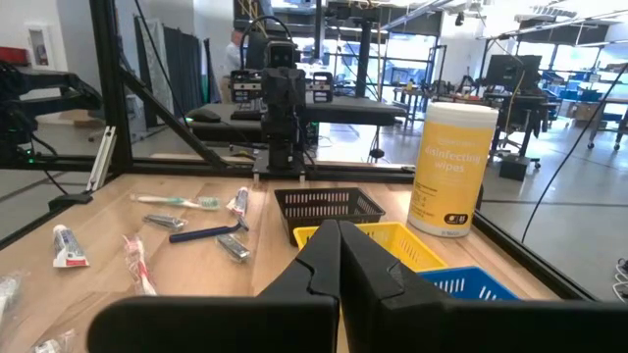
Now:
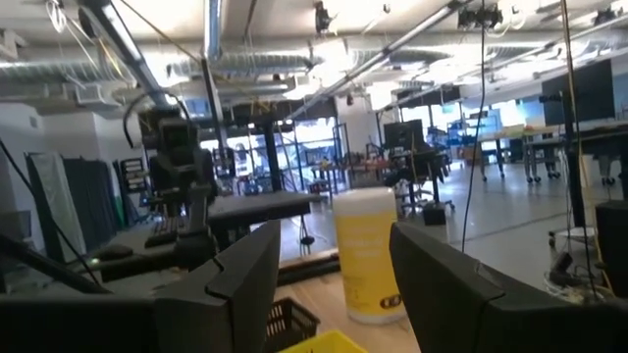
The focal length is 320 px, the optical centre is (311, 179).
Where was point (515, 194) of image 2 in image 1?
[623, 171]
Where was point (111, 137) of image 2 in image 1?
[206, 14]
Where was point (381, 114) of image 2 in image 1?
[493, 42]
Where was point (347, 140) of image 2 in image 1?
[442, 66]
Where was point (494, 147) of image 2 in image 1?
[621, 112]
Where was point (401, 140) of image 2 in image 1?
[506, 78]
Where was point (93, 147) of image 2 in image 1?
[190, 21]
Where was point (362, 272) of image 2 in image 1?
[437, 183]
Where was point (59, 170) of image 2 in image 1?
[160, 37]
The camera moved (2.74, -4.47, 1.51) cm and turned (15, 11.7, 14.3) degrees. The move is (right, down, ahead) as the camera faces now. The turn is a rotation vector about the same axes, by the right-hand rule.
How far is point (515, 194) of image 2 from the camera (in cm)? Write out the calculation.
In image 1: (623, 171)
Lens distortion: small
Without the rotation = (623, 171) rotated by (-15, -11.7, -14.3) degrees = (516, 191)
Parallax in y = 191 - 194 = -3 px, too small to triangulate
Estimated depth: about 510.4 cm
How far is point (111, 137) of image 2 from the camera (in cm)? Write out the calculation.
In image 1: (206, 14)
Lens distortion: small
Without the rotation = (206, 14) rotated by (-15, -11.7, -14.3) degrees = (111, 136)
Parallax in y = 136 - 137 = -1 px, too small to triangulate
Estimated depth: about 504.4 cm
